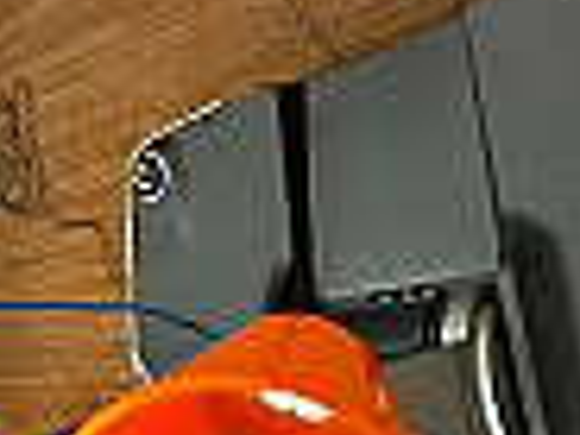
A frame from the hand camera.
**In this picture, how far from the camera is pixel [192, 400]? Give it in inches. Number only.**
5.9

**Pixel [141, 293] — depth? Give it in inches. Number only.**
25.9

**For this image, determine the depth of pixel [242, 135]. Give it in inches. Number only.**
23.4

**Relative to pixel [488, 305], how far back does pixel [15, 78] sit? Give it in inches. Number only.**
30.7

